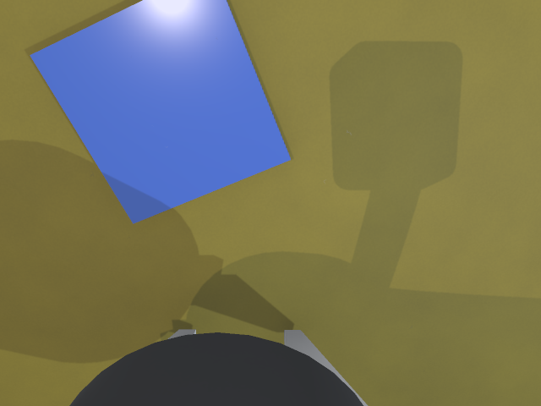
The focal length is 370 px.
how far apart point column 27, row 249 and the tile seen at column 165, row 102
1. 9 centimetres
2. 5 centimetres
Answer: 1. 9 centimetres
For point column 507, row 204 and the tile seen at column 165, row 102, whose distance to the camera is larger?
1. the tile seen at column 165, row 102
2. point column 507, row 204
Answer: 2. point column 507, row 204
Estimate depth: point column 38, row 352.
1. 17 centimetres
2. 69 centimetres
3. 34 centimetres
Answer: 1. 17 centimetres
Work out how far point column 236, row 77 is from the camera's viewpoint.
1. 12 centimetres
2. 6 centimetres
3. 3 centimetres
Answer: 1. 12 centimetres
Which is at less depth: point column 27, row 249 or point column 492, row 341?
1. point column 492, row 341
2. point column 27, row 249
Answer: 2. point column 27, row 249
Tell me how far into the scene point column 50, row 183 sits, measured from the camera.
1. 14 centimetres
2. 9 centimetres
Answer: 1. 14 centimetres
